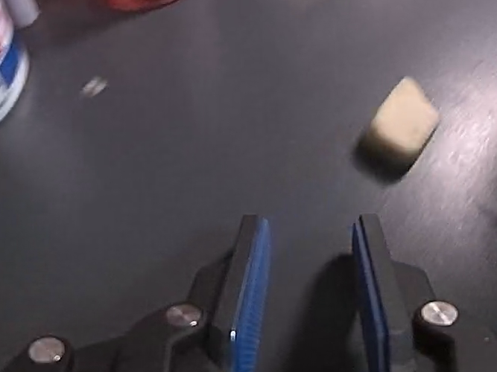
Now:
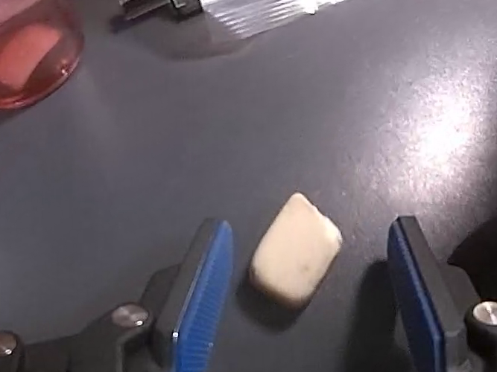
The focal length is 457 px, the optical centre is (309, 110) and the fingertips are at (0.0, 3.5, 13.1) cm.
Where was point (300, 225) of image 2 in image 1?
[409, 99]
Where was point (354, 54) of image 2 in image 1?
[433, 5]
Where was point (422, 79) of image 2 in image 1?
[487, 35]
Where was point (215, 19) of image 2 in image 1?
out of view
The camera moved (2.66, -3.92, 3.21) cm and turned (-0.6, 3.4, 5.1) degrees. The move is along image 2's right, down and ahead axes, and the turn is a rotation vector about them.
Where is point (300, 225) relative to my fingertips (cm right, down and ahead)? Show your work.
Match in image 1: (409, 99)
Lens distortion: small
With the camera's turn undone = (409, 99) rotated by (0.6, -3.4, -5.1) degrees = (379, 87)
Shift in y = 87 − 225 = -138 px
Pixels from centre = 87 − 110 = -23 px
Depth = (focal length × move down − pixels from centre × move ahead) ÷ shift = (457 × (-3.92) − (-23) × 3.21) ÷ (-138) = (-1791.44 − (-73.83)) ÷ (-138) = -1717.61 ÷ (-138) = 12.4 cm
Right of the camera = (x − centre x) × depth ÷ focal length = (300 − 309) × 12.4 ÷ 457 = -0.2 cm
Down from the camera = (y − centre y) × depth ÷ focal length = (225 − 110) × 12.4 ÷ 457 = 3.1 cm
From the fingertips = (right, down, depth) − fingertips = (-0.2, 3.1, 12.4) − (0.0, 3.5, 13.1) = (-0.2, -0.4, -0.7) cm
Would the fingertips close on that exact spot? yes
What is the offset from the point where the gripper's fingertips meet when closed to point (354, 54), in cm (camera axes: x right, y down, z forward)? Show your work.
Match in image 1: (433, 5)
Lens distortion: too large to triangulate
Depth ≈ 18.0 cm
Right of the camera = (x − centre x) × depth ÷ focal length = (354 − 309) × 18.0 ÷ 457 = 1.8 cm
Down from the camera = (y − centre y) × depth ÷ focal length = (54 − 110) × 18.0 ÷ 457 = -2.2 cm
From the fingertips = (right, down, depth) − fingertips = (1.8, -2.2, 18.0) − (0.0, 3.5, 13.1) = (1.8, -5.7, 4.9) cm
Would the fingertips close on that exact spot? no
